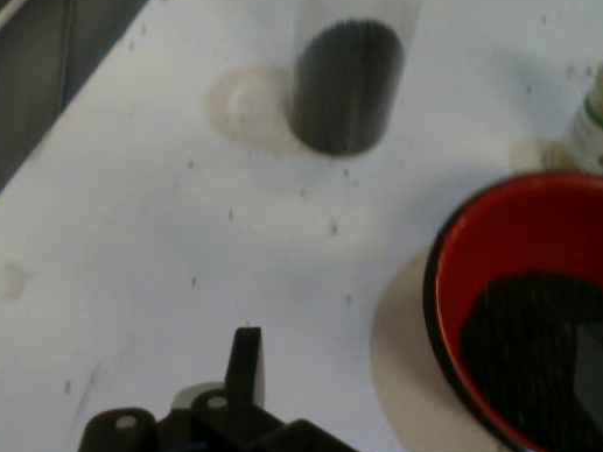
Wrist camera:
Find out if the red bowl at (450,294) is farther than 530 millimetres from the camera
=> no
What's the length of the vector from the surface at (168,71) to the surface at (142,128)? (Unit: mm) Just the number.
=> 50
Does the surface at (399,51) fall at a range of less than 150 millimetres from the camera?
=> no
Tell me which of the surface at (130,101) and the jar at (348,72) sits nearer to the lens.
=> jar at (348,72)
